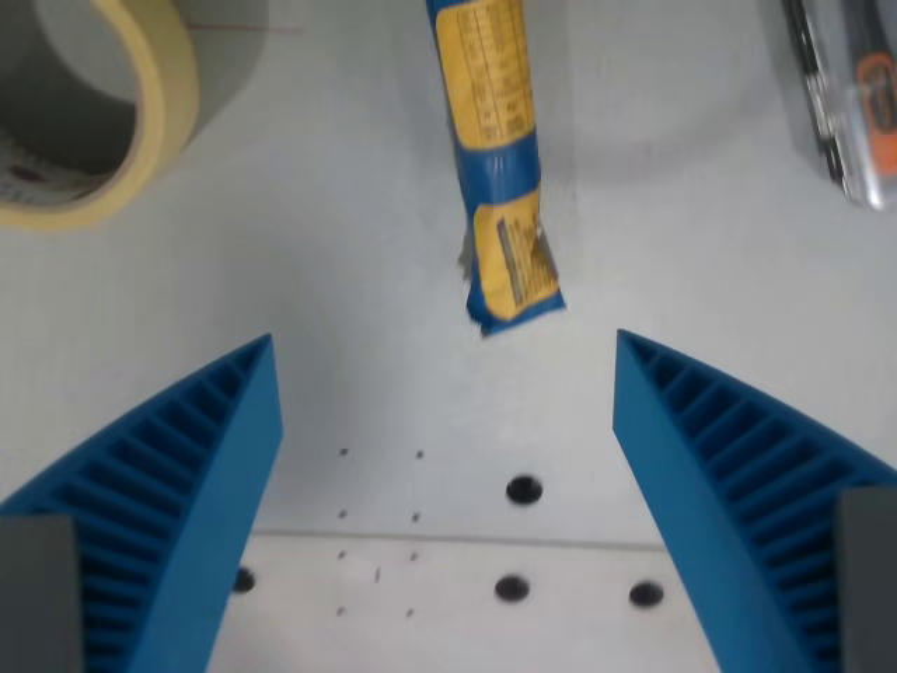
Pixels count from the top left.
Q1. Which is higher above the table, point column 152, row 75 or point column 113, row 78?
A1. point column 152, row 75

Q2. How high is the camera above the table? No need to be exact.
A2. around 0.35m

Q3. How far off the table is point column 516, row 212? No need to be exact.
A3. around 0.03m

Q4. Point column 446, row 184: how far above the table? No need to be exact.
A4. around 0.00m

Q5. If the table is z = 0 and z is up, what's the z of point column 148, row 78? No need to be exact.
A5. around 0.05m

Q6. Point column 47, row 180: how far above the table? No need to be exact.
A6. around 0.02m

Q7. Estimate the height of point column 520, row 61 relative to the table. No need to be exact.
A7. around 0.03m

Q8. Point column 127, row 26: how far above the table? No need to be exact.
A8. around 0.05m

